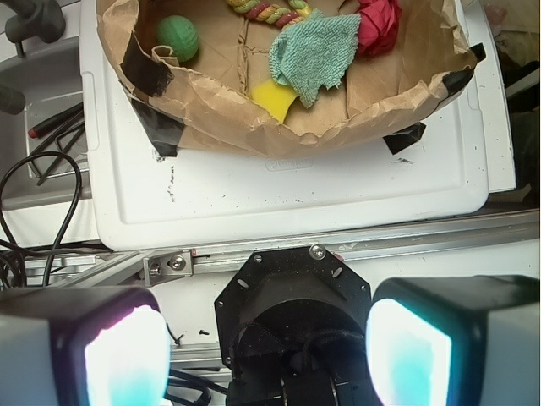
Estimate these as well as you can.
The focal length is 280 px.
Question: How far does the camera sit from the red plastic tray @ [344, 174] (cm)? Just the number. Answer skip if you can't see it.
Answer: skip

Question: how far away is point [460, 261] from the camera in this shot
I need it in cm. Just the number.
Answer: 26.7

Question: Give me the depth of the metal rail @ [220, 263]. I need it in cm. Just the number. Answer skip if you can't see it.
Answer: 27.5

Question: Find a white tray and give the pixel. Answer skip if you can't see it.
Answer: [279, 191]

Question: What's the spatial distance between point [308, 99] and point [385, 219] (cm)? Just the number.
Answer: 13.6

